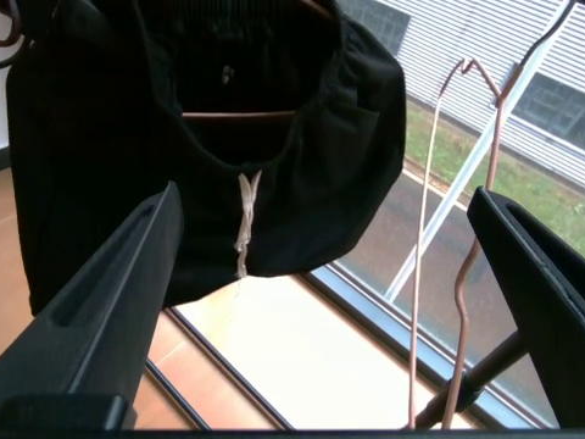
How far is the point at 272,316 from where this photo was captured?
118.5 cm

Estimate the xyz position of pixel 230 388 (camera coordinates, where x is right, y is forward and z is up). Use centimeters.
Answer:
(-16.4, 105.1, -45.2)

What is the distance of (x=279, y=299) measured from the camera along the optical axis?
122.1 cm

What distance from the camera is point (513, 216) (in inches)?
5.50

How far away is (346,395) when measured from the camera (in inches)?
41.87

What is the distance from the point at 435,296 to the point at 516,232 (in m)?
1.045

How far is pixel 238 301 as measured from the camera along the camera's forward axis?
3.948ft

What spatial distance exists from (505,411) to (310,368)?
0.541 meters

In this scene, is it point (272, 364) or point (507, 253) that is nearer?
point (507, 253)

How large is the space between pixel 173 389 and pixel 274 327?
0.319m

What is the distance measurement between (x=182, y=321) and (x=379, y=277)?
0.601 meters

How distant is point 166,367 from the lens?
1.069 meters

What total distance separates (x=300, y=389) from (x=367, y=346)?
234 mm

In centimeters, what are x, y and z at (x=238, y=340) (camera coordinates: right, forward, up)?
(-15.5, 113.0, -34.8)

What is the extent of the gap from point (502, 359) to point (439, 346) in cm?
78.4

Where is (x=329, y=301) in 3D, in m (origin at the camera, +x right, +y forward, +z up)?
(0.117, 1.232, -0.257)

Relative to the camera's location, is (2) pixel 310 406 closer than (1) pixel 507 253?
No

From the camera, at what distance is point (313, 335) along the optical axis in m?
1.159

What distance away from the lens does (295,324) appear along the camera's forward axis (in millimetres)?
1172

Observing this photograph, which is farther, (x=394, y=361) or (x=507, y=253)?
(x=394, y=361)

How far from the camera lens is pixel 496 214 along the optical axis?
0.468ft
